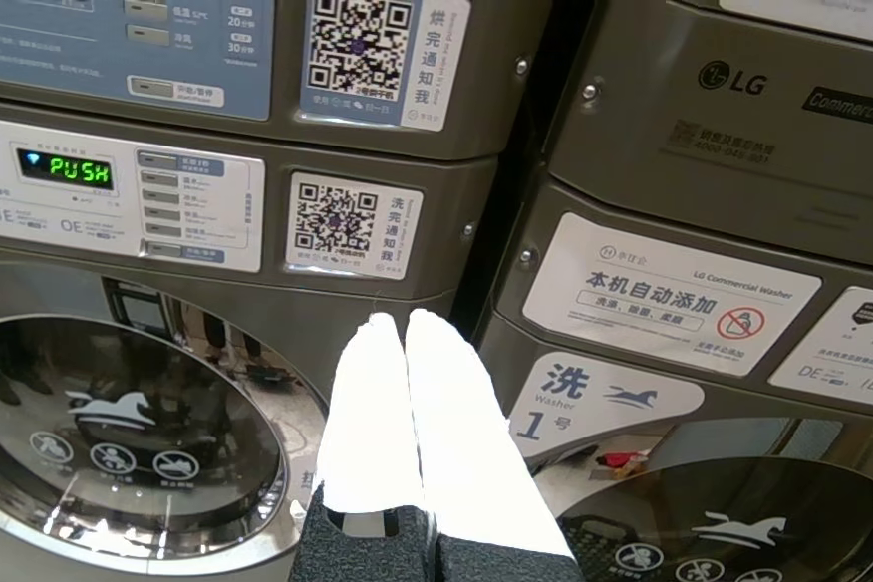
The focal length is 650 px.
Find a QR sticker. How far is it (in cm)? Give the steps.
Location: (353, 217)
Edge pixels: (289, 220), (412, 234)
Size in the image = √((412 - 289)² + (234 - 220)²) = 124 px
Real size ≈ 9.7 cm
Depth = focal length · real size / size in the image = 650 · 9.7 / 124 = 50.8 cm
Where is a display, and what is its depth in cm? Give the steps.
Location: (70, 170)
Edge pixels: (19, 162), (111, 177)
Size in the image = √((111 - 19)² + (177 - 162)²) = 93 px
Real size ≈ 6.9 cm
Depth = focal length · real size / size in the image = 650 · 6.9 / 93 = 48.2 cm
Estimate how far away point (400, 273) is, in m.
0.545
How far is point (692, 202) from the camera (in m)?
0.442
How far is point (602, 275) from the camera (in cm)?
49.7
